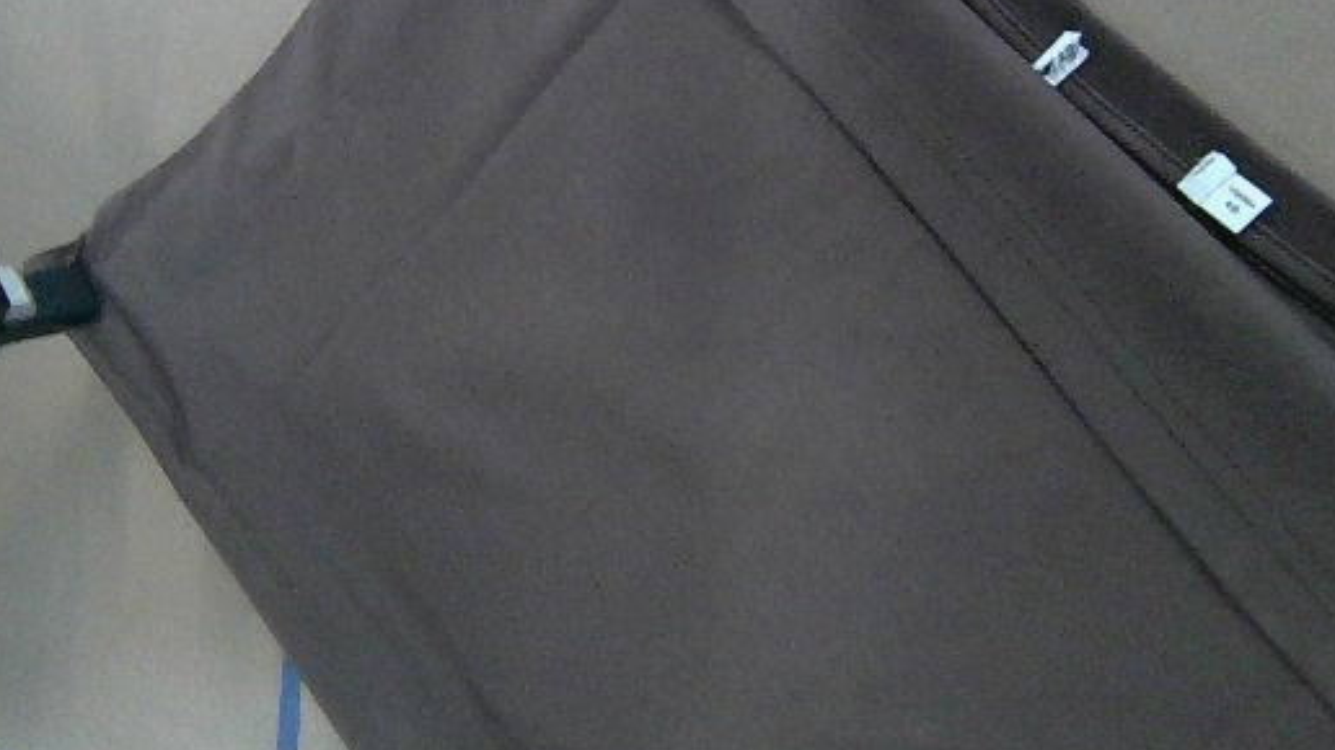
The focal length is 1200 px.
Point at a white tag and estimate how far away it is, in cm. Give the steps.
Pixel: (1214, 187)
Endpoints: (1194, 166), (1254, 219)
Size in pixels = sqrt((1254 - 1194)^2 + (219 - 166)^2) = 80 px
Real size ≈ 1.9 cm
Distance = focal length * real size / size in pixels = 1200 * 1.9 / 80 = 28.5 cm
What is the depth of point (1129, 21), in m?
0.314
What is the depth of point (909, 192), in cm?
33.6
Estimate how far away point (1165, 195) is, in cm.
29.9
